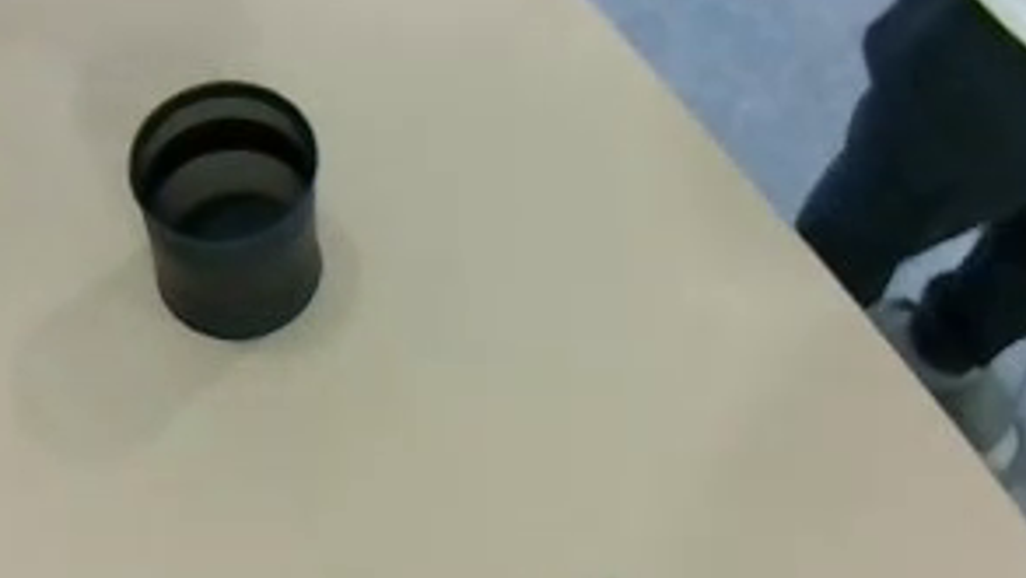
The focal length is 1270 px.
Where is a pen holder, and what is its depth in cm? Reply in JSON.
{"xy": [225, 152], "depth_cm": 58.6}
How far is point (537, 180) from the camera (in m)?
0.646
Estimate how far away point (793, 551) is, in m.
0.563
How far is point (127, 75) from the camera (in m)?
0.674
